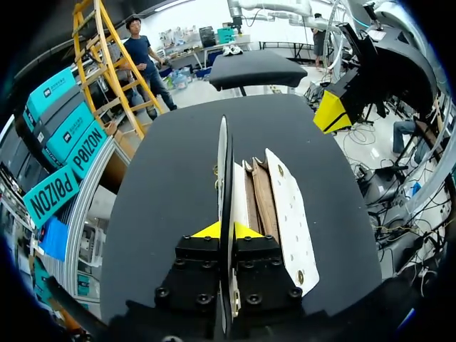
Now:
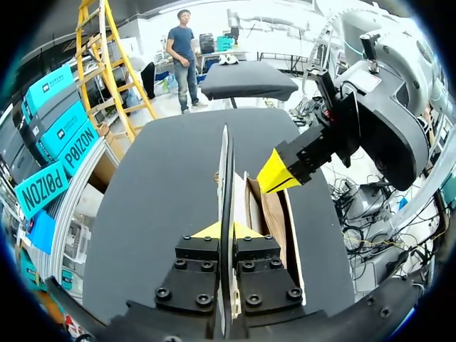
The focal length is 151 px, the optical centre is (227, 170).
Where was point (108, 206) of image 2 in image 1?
[122, 204]
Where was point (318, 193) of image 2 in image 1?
[340, 174]
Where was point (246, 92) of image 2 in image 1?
[254, 80]
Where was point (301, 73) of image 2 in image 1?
[306, 60]
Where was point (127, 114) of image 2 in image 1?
[134, 112]
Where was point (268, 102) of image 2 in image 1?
[276, 90]
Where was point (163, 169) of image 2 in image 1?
[179, 161]
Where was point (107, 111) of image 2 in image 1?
[113, 112]
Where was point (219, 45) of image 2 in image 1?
[220, 38]
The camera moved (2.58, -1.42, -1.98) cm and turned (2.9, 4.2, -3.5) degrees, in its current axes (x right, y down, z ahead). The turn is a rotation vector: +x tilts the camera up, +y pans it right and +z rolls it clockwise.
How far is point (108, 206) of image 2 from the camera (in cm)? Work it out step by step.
In image 1: (122, 204)
Lens distortion: too large to triangulate
Depth ~ 36.1 cm
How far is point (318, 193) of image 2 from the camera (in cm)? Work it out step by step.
In image 1: (340, 174)
Lens distortion: too large to triangulate
Depth ~ 34.5 cm
